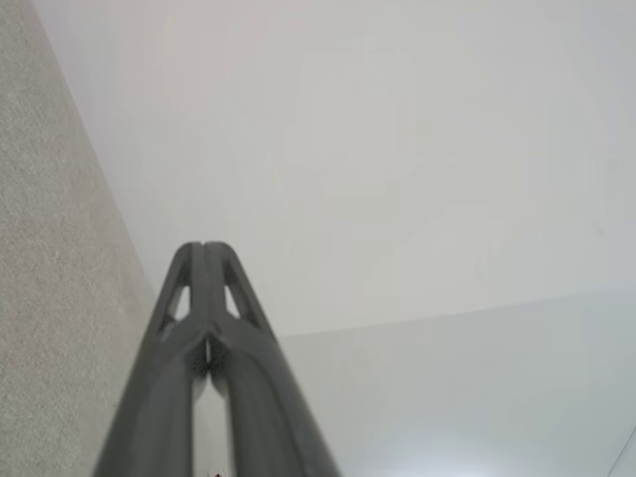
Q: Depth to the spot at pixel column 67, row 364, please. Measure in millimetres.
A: about 276 mm
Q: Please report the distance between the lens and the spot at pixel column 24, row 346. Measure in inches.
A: about 9.1 in
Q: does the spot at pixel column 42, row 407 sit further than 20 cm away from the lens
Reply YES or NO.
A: YES
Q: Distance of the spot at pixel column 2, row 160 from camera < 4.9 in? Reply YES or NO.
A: NO
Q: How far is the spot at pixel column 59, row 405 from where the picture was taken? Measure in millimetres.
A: about 262 mm
